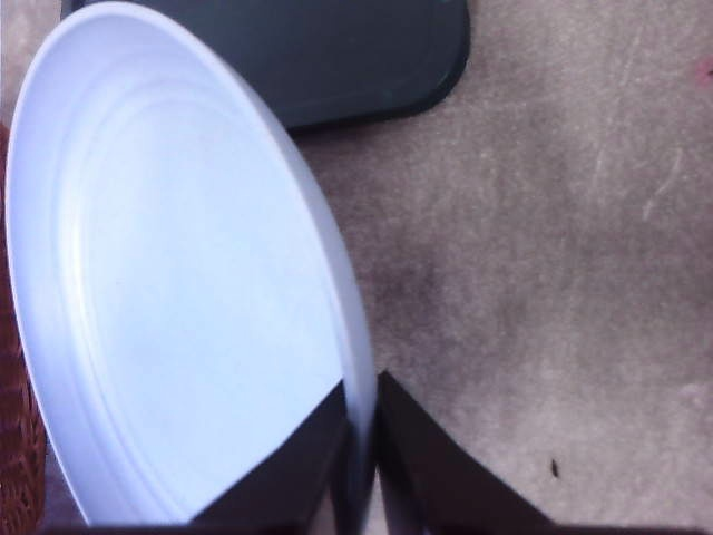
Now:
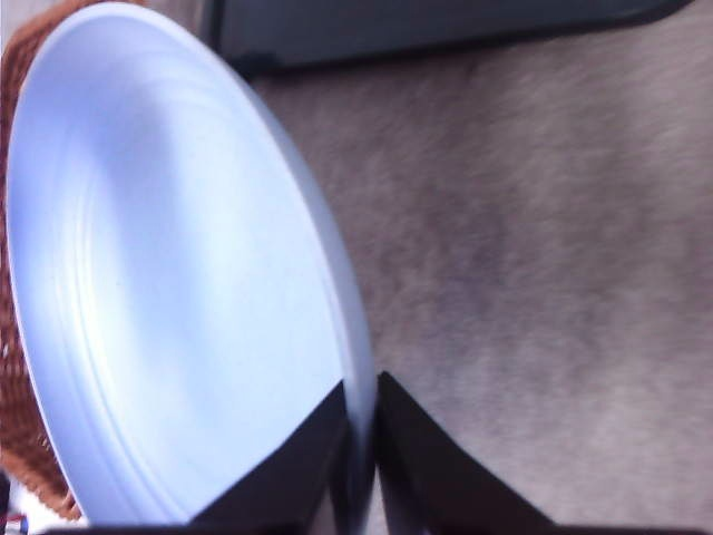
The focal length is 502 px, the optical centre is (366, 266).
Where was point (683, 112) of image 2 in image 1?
[447, 185]
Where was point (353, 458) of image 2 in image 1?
on the gripper
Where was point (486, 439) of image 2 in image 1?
hidden
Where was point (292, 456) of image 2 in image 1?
on the gripper
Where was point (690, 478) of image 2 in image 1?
hidden
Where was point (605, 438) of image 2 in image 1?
hidden
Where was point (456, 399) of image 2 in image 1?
hidden
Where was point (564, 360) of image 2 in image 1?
hidden
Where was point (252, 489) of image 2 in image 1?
on the gripper
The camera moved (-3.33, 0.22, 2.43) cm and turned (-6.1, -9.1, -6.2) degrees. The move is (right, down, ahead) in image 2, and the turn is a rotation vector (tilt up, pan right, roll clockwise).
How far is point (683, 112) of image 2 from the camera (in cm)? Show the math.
Match in image 1: (447, 185)
Lens distortion: small
With the camera's turn undone = (447, 185) rotated by (6.1, 9.1, 6.2) degrees = (547, 139)
Disparity in x = 547 − 683 = -136 px
Pixels from centre = 547 − 366 = 181 px
Depth = (focal length × move right − pixels from centre × move ahead) ÷ disparity = (502 × (-3.33) − 181 × 2.43) ÷ (-136) = (-1671.66 − 439.83) ÷ (-136) = -2111.49 ÷ (-136) = 15.5 cm
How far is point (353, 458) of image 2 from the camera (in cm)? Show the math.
Match in image 1: it moves with the camera, so can't triangulate
Depth by eye ≈ 9.6 cm
